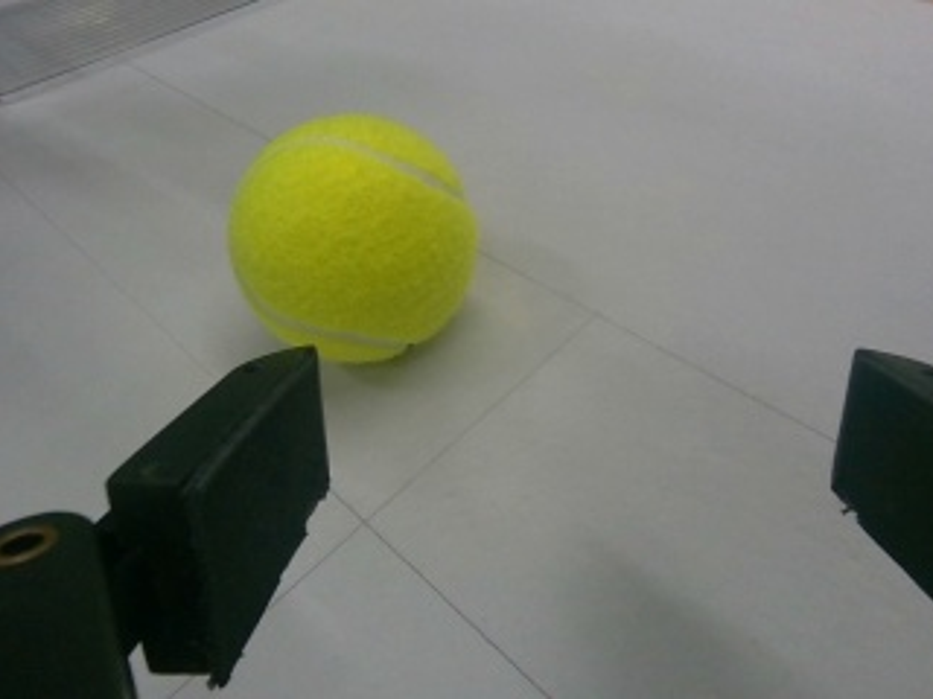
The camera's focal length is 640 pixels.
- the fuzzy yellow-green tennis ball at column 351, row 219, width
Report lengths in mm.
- I'd say 60 mm.
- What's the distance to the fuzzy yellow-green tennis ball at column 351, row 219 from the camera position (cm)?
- Looks like 14.9 cm.
